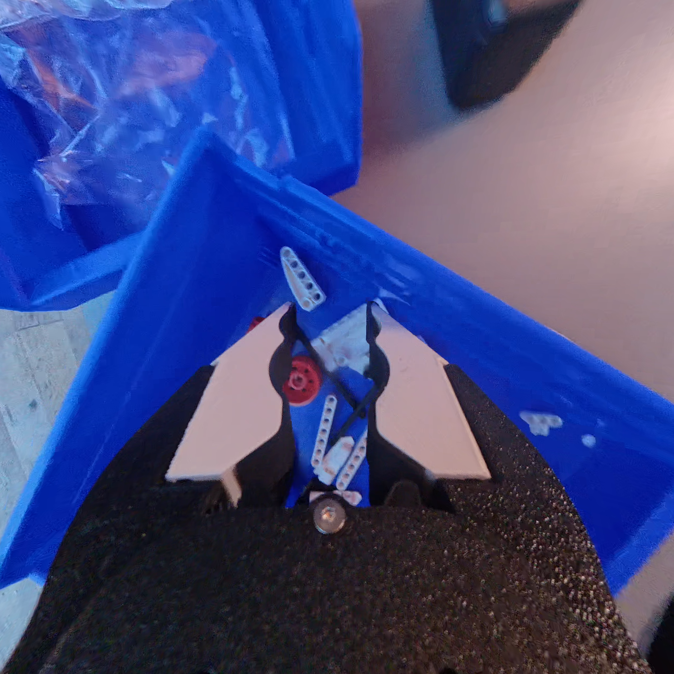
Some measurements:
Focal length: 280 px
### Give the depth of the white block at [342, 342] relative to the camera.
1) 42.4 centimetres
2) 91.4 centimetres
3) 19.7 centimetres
3)

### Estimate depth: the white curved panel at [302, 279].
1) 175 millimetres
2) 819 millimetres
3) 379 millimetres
1)

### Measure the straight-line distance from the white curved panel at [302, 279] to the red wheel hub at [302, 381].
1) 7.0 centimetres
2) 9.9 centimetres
1)

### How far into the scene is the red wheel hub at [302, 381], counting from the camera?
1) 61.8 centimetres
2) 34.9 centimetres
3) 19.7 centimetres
3)

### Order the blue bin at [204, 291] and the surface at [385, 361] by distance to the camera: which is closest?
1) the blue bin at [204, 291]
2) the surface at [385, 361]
2)

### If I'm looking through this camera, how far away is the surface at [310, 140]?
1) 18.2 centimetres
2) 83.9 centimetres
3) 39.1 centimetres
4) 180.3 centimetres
1)

